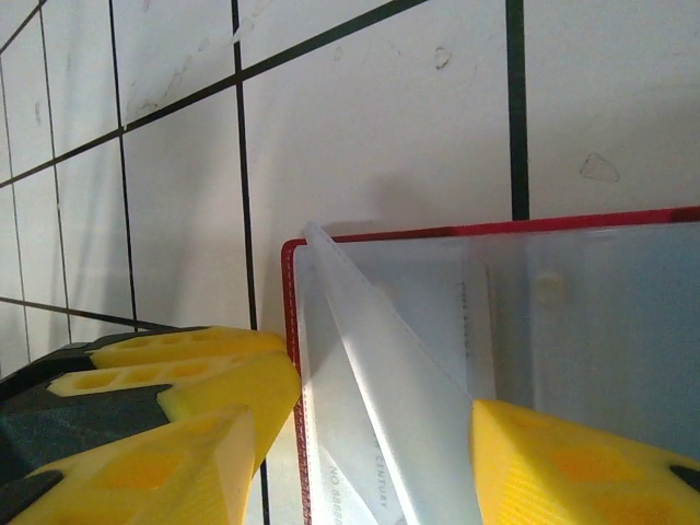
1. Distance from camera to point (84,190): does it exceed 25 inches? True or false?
False
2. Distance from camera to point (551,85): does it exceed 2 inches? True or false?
True
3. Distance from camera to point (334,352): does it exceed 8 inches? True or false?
False
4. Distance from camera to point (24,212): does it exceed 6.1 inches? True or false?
True
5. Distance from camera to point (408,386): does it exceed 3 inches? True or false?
True
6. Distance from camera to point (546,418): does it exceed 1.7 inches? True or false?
True
